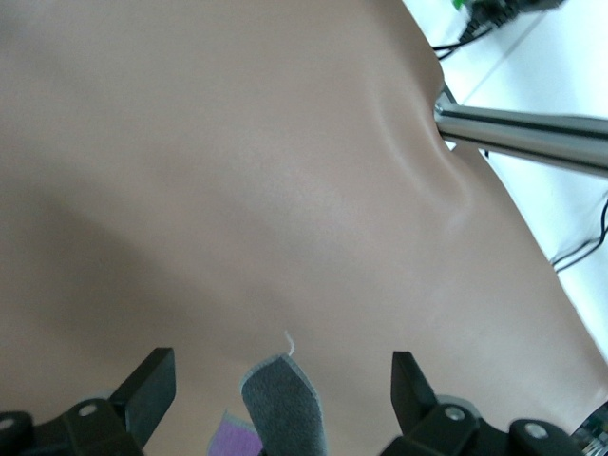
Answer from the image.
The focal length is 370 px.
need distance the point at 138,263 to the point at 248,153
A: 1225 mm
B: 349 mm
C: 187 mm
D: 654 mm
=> C: 187 mm
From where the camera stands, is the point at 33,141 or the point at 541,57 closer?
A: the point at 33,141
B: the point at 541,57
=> A: the point at 33,141
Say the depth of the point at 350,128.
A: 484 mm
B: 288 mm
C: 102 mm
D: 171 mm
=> A: 484 mm
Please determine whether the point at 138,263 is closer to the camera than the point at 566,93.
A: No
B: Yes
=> B: Yes
